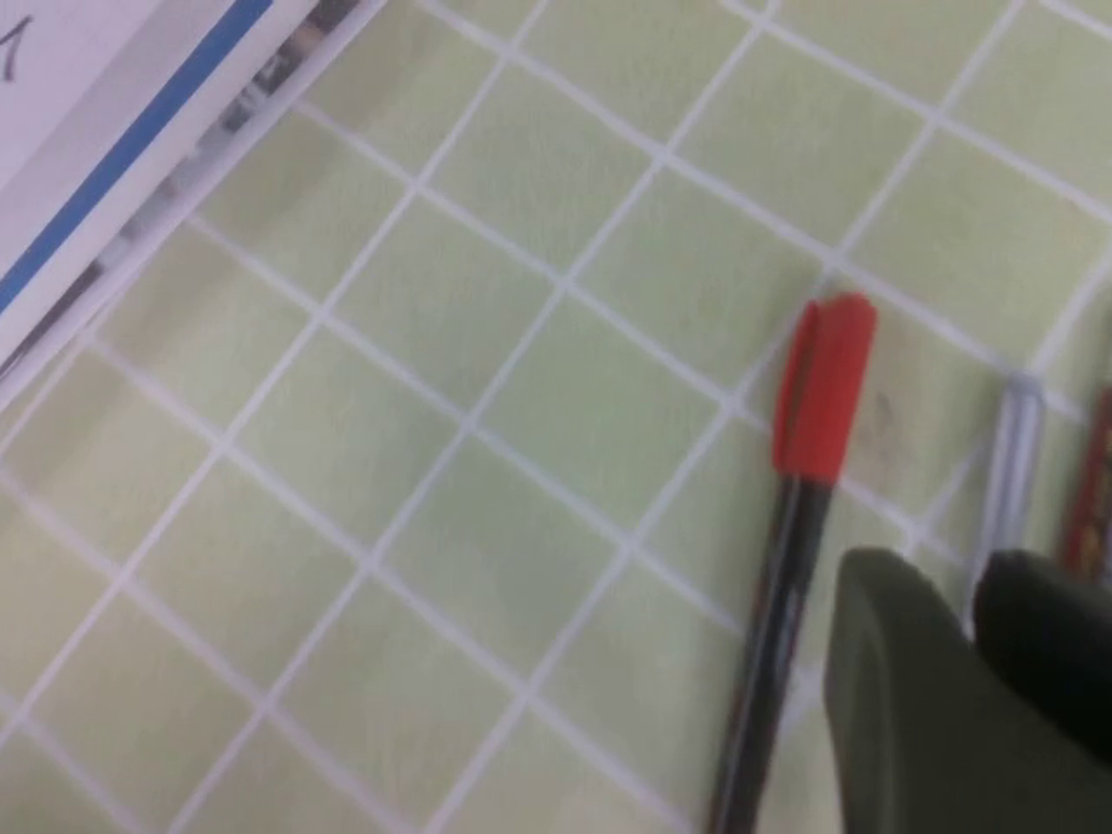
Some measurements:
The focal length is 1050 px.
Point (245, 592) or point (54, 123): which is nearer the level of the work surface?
Point (245, 592) is lower.
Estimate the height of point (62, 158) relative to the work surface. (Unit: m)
It's 0.029 m up.
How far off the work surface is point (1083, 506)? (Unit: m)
It's 0.000 m up.
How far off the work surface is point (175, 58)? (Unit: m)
It's 0.024 m up.
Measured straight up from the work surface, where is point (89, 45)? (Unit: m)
It's 0.036 m up.
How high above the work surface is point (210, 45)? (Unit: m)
Its height is 0.019 m.
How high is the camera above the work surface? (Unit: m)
The camera is at 0.240 m.
